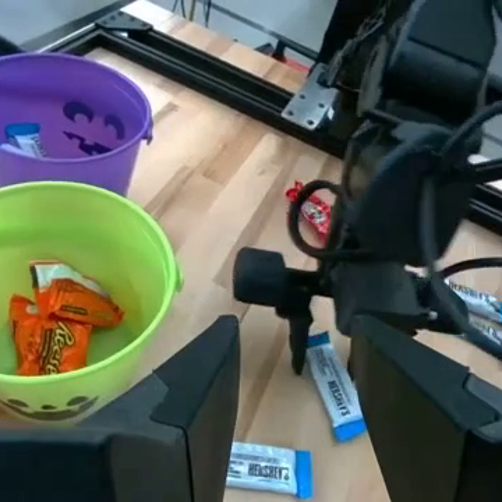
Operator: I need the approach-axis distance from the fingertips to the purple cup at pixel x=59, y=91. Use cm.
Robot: about 35.3 cm
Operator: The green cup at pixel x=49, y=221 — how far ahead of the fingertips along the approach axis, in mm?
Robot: about 216 mm
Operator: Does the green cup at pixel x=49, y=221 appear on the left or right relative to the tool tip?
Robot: left
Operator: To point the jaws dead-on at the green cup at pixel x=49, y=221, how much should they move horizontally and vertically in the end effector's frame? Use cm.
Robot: left: 16.0 cm, down: 3.2 cm
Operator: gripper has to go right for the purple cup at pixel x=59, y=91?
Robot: no
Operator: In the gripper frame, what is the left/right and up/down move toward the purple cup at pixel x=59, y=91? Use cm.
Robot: left: 19.7 cm, up: 5.6 cm
